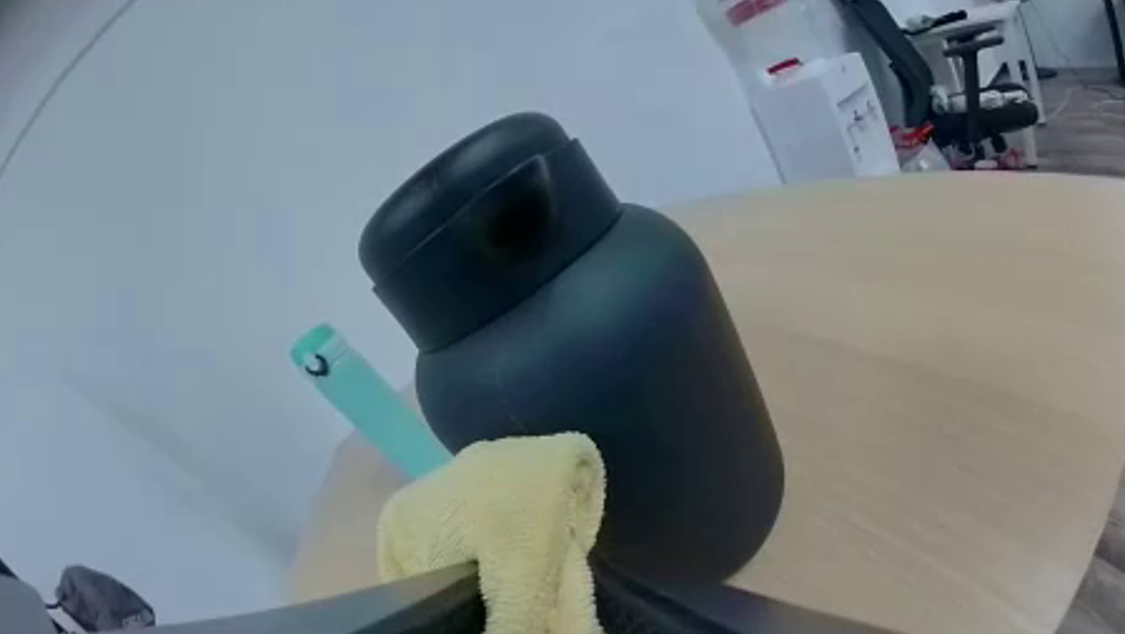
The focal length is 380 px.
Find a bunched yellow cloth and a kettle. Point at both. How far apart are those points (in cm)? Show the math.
Bunched yellow cloth: at (507, 592), depth ≈ 9.4 cm
Kettle: at (575, 357), depth ≈ 10.9 cm
Gap in the image plane ≈ 6.6 cm
Depth gap = 10.9 - 9.4 = 1.5 cm
Straight-line distance = √(gap in the image plane² + depth gap²) = √(6.6² + 1.5²) = 6.8 cm
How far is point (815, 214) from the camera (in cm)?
38.9
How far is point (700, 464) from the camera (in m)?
0.128
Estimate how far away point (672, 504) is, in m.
0.134
